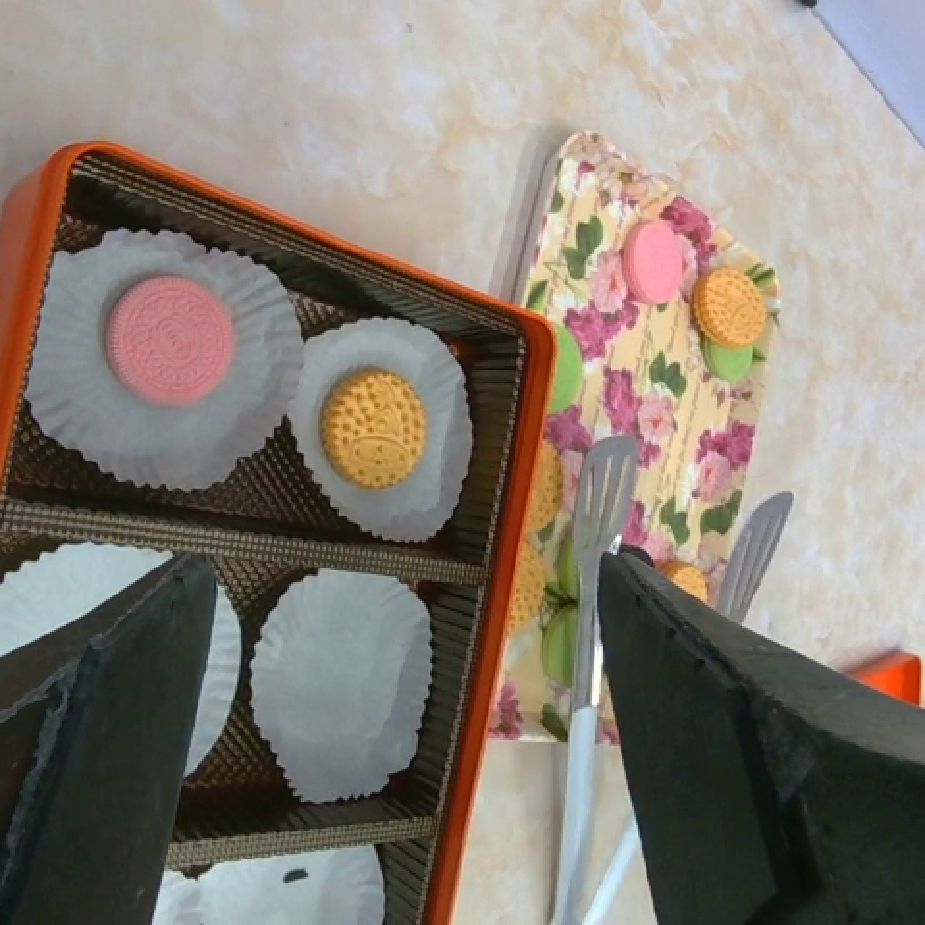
### Turned upside down by a half turn, would the image show the tray at x=33, y=500 in its left half?
A: no B: yes
A

### Which direction, right or left, would a camera pan that heads away from the tray at x=33, y=500?
A: left B: right
B

### If a spotlight sweeping sideways lit the pink cookie at x=170, y=336 first and then the orange cookie at x=374, y=424, which way was it moving, left or right?
A: right B: left
A

